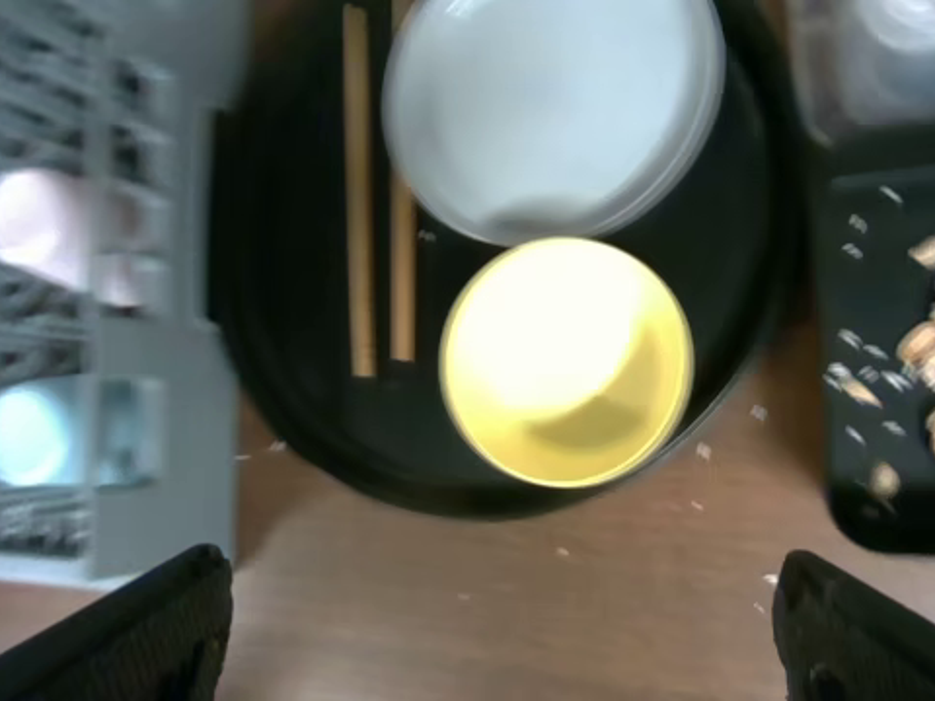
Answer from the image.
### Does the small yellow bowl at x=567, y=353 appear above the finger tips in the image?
yes

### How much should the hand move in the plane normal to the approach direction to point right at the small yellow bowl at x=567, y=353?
3.6 centimetres to the right and 7.7 centimetres down

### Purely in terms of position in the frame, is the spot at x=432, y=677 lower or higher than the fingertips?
lower

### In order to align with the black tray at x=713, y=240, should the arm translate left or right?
right

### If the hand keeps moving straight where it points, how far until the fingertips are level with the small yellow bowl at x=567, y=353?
24.7 centimetres

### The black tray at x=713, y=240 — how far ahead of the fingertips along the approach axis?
25.5 centimetres

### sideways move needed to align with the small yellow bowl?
3.6 centimetres to the right

